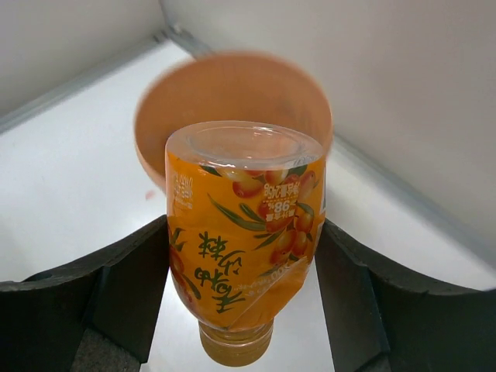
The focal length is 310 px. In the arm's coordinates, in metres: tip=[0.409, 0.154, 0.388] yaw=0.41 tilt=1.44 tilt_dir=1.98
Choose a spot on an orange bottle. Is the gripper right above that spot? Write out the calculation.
Orange bottle: pixel (244, 225)
Where the gripper would land: (249, 327)
Error right in the picture ≈ 0.002 m
Error up in the picture ≈ -0.020 m, after correcting for the viewing angle (in raw pixels, the point is above the landing spot)
Picture right, in the arm's axes = (cos(yaw), sin(yaw)) = (cos(0.41), sin(0.41)) = (0.917, 0.399)
Picture up, in the arm's axes = (-sin(yaw), cos(yaw)) = (-0.399, 0.917)
Move = error right × picture right + error up × picture up = 0.002 × (0.917, 0.399) + (-0.020) × (-0.399, 0.917) = (0.010, -0.018) m
New position = tip + move = (0.409, 0.154) + (0.010, -0.018) = (0.419, 0.136) m
Distance to move = √(0.010² + (-0.018)²) = 0.021 m
Lined up (within 0.02 m)? 0.021 ≥ 0.02, so no
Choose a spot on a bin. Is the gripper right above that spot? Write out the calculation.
Bin: pixel (155, 116)
Where the gripper would land: (249, 327)
Error right in the picture ≈ -0.125 m
Error up in the picture ≈ 0.223 m
Picture right, in the arm's axes = (cos(yaw), sin(yaw)) = (cos(0.41), sin(0.41)) = (0.917, 0.399)
Picture up, in the arm's axes = (-sin(yaw), cos(yaw)) = (-0.399, 0.917)
Move = error right × picture right + error up × picture up = -0.125 × (0.917, 0.399) + 0.223 × (-0.399, 0.917) = (-0.204, 0.155) m
New position = tip + move = (0.409, 0.154) + (-0.204, 0.155) = (0.205, 0.309) m
Distance to move = √((-0.204)² + 0.155²) = 0.256 m
Lined up (within 0.02 m)? 0.256 ≥ 0.02, so no
